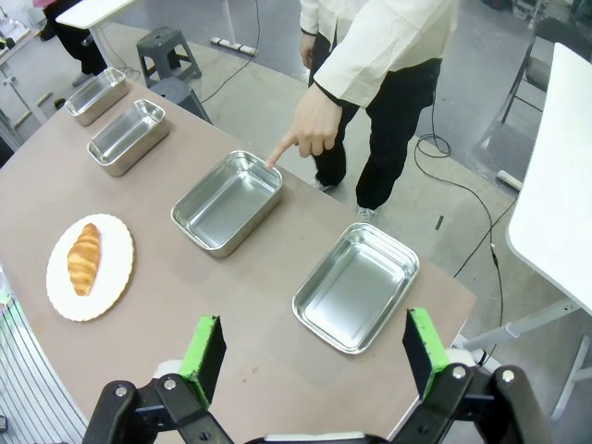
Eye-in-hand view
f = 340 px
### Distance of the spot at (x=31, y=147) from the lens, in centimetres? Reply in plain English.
From the lens, the spot at (x=31, y=147) is about 75.7 centimetres away.

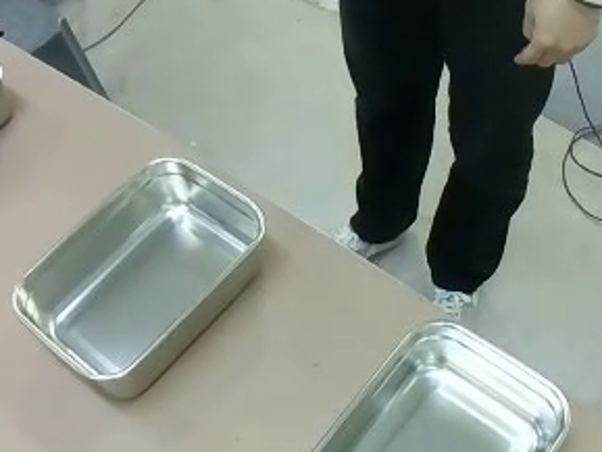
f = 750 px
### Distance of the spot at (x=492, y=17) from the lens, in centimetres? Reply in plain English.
From the lens, the spot at (x=492, y=17) is about 94.6 centimetres away.

